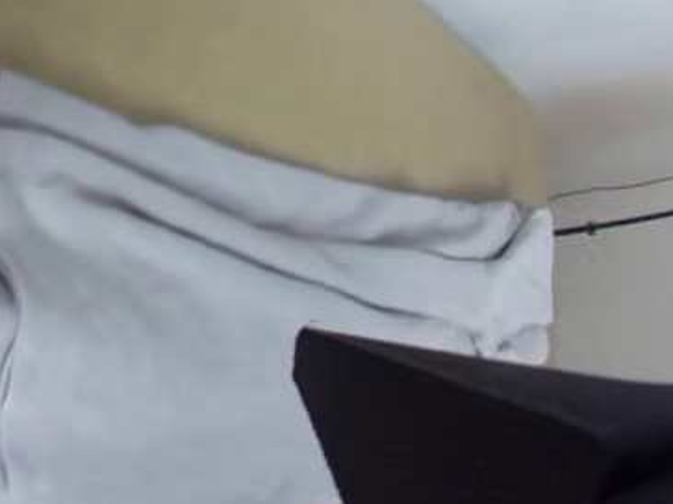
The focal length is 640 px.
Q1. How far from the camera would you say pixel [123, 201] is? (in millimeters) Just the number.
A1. 237

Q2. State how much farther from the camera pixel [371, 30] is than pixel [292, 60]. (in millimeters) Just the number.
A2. 109

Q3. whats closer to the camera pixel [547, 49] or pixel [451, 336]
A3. pixel [451, 336]

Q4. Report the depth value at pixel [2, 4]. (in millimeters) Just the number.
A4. 192

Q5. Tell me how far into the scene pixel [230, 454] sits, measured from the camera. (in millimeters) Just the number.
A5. 285

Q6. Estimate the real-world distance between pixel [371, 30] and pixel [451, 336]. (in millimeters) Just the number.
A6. 239

